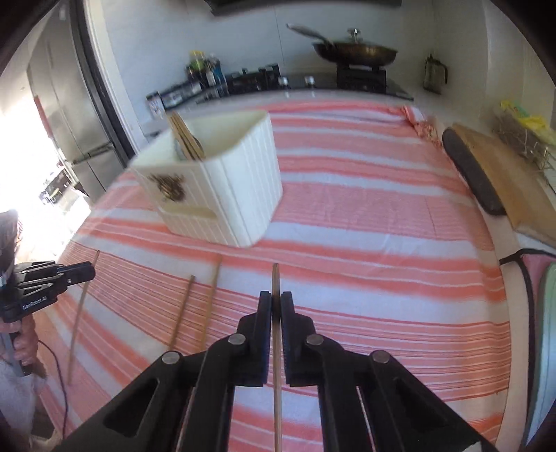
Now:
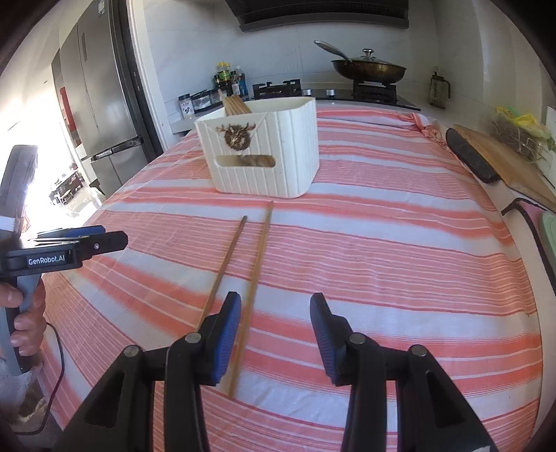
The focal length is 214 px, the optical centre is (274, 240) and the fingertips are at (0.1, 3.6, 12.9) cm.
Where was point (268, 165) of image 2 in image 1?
[209, 217]
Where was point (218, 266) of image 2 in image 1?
[169, 339]
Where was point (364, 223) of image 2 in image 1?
[323, 289]
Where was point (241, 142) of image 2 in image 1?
[176, 193]
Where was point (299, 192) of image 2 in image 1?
[251, 241]
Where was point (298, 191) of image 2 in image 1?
[250, 240]
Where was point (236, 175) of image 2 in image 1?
[182, 221]
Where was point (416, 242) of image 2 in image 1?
[384, 315]
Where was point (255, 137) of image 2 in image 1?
[188, 190]
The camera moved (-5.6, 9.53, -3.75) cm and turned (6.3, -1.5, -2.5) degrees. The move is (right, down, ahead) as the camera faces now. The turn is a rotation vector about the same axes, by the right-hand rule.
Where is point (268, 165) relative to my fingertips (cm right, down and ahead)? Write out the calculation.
Same point in image 1: (209, 217)
Lens distortion: small
With the camera's turn undone = (209, 217) rotated by (-6.3, 1.5, 2.5) degrees = (216, 238)
Disparity in y = 238 - 165 = 73 px
Pixels from centre = 238 - 240 = -2 px
Depth = (focal length × move down - pixels from centre × move ahead) / disparity = (214 × 9.53 - (-2) × (-3.75)) / 73 = (2039.42 - 7.5) / 73 = 2031.92 / 73 = 27.8 cm
Right of the camera ≈ -0.8 cm
Down from the camera ≈ -10.1 cm
From the fingertips = (right, down, depth) - fingertips = (-0.8, -10.1, 27.8) - (0.1, 3.6, 12.9) = (-0.9, -13.7, 14.9) cm
Between the fingers? no
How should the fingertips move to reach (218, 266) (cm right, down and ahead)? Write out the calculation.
Same point in image 1: (169, 339)
Lens distortion: too large to triangulate
Estimated depth ≈ 22.4 cm
Right of the camera ≈ -6.0 cm
Down from the camera ≈ 2.8 cm
From the fingertips = (right, down, depth) - fingertips = (-6.0, 2.8, 22.4) - (0.1, 3.6, 12.9) = (-6.1, -0.8, 9.5) cm
Between the fingers? no
